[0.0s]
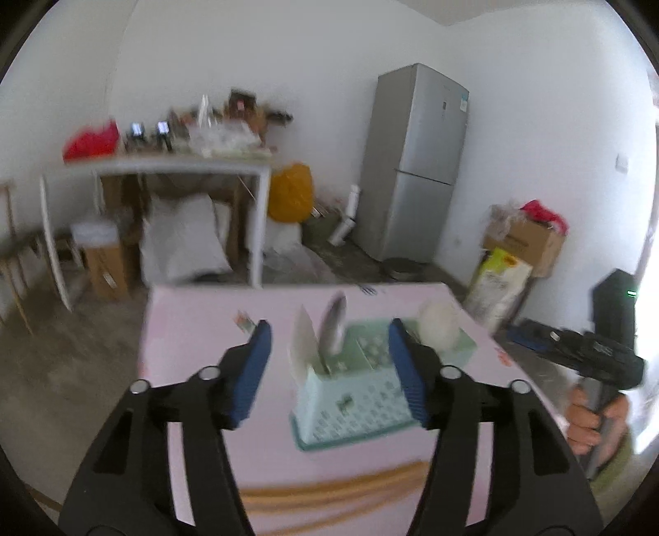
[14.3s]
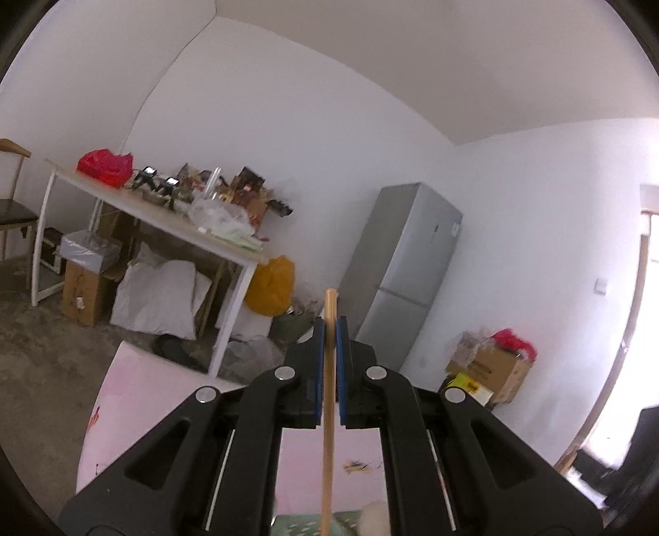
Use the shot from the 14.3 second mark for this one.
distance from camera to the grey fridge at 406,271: 194.5 centimetres
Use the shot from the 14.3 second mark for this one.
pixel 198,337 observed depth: 141.4 centimetres
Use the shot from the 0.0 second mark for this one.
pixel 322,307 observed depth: 50.2 centimetres
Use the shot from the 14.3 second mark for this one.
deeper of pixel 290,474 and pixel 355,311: pixel 355,311
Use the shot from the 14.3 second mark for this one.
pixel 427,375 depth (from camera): 186.4 centimetres
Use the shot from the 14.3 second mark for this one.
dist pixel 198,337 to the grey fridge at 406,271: 158.8 centimetres
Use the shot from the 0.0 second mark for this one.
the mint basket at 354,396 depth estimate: 19.0 centimetres
